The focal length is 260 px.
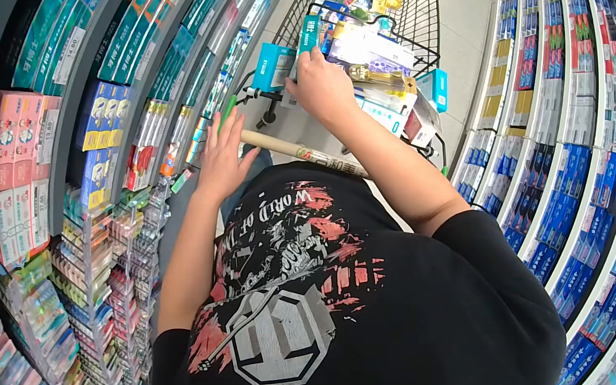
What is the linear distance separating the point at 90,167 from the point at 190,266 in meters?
0.383

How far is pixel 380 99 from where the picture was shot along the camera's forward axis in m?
0.550

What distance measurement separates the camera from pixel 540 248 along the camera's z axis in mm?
760

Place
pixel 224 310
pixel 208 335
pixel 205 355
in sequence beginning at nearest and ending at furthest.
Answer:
pixel 205 355 < pixel 208 335 < pixel 224 310

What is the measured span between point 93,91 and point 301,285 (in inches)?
21.38

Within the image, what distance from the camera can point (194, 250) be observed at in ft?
1.242

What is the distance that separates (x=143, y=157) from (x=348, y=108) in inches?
27.12

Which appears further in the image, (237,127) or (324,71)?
(237,127)

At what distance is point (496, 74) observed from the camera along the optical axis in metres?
1.233

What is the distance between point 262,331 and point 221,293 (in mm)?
121

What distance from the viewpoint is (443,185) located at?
0.332 m

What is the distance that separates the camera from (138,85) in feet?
1.640

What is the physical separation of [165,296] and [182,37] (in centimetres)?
69.7

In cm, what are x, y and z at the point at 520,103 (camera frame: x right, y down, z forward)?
(124.8, -50.4, 104.2)

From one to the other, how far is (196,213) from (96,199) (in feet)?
1.191

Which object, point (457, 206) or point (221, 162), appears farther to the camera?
point (221, 162)

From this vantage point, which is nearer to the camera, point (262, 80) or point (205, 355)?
point (205, 355)

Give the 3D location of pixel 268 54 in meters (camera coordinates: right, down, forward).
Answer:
(-0.087, -0.301, 0.498)

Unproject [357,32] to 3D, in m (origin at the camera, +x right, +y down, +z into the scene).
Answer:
(0.115, -0.367, 0.497)

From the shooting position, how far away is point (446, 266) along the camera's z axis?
20.1 cm

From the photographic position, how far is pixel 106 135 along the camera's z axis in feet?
1.521

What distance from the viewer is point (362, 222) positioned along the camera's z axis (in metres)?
0.331

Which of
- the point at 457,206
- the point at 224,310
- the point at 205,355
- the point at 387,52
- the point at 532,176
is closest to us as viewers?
the point at 205,355
